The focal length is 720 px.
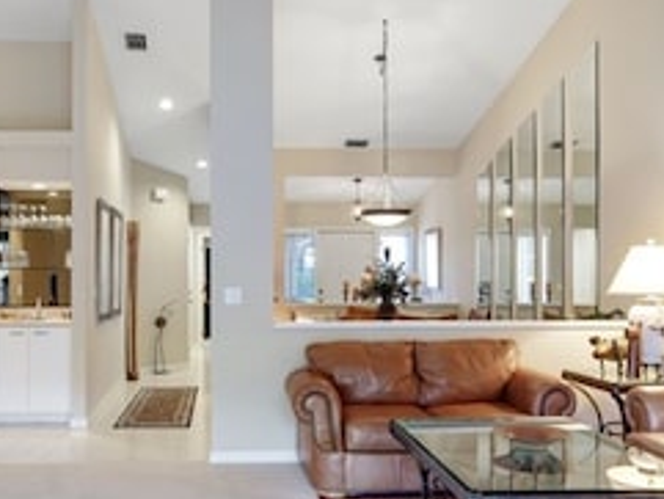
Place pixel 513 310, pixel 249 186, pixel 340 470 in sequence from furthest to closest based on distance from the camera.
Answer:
pixel 513 310 > pixel 249 186 > pixel 340 470

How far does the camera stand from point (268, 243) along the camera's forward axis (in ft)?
15.4

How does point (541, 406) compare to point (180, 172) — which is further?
point (180, 172)

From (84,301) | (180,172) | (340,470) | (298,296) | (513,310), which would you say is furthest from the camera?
(298,296)

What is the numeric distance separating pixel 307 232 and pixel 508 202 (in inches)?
194

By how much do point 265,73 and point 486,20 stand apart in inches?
124

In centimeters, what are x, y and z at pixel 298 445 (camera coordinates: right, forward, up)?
(-24, 463, -129)

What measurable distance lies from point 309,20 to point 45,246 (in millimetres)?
3332

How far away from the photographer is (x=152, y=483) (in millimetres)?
4120

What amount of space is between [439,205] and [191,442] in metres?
6.80

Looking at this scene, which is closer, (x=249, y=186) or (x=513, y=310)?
(x=249, y=186)

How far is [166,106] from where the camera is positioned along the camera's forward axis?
26.0 feet

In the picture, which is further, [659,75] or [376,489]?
[659,75]

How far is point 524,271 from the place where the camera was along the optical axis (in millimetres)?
8082

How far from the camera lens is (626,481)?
2.58 metres

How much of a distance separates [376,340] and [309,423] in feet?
2.90

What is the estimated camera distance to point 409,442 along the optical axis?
309 cm

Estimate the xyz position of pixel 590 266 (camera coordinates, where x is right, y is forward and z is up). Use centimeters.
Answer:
(219, 651, -16)

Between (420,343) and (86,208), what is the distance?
300cm

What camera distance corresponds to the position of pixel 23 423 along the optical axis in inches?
230

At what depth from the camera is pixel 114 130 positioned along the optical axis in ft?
24.5

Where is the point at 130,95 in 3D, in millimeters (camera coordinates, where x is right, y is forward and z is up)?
(-2211, 7581, 1655)

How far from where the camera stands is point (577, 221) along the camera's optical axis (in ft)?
22.1
